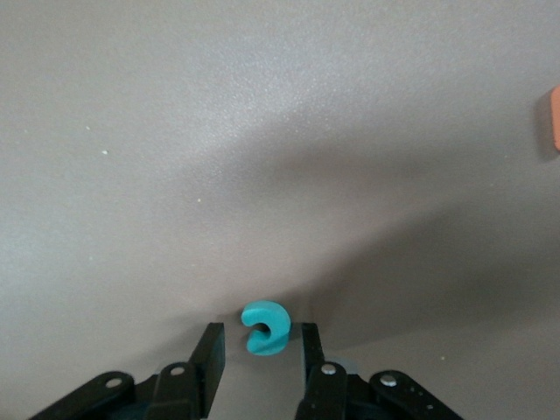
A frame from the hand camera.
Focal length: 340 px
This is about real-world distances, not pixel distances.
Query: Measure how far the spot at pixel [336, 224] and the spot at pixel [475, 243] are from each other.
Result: roughly 6.0 centimeters
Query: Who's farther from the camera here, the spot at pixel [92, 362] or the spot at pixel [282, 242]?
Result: the spot at pixel [92, 362]
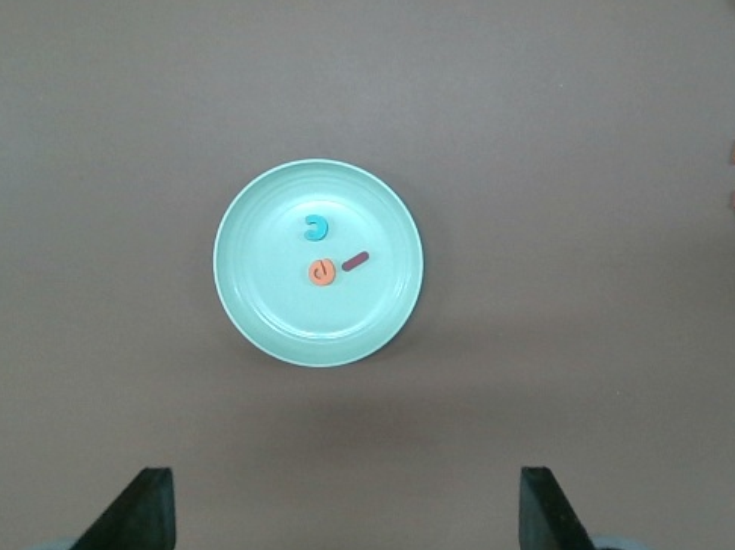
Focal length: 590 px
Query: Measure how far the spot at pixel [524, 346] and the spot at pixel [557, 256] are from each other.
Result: roughly 9.6 centimeters
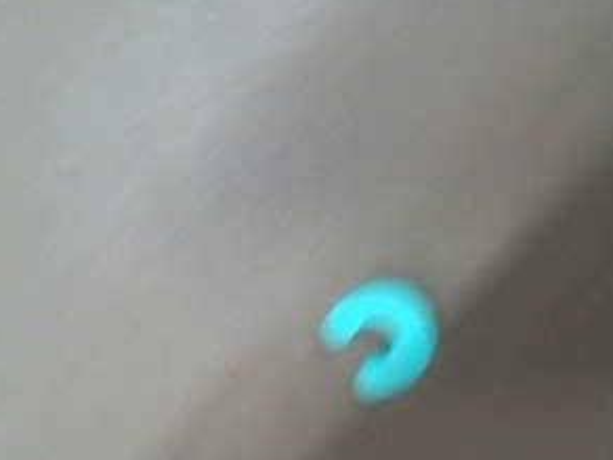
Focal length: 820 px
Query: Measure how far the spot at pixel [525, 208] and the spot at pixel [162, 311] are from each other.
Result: roughly 8.7 centimeters
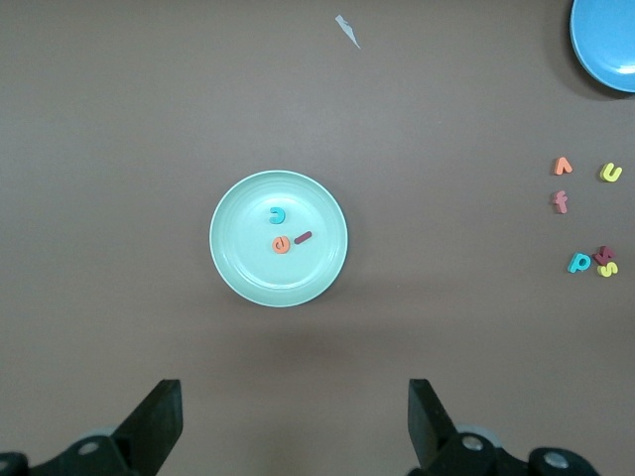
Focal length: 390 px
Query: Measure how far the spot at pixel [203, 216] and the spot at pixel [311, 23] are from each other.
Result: roughly 31.6 centimeters
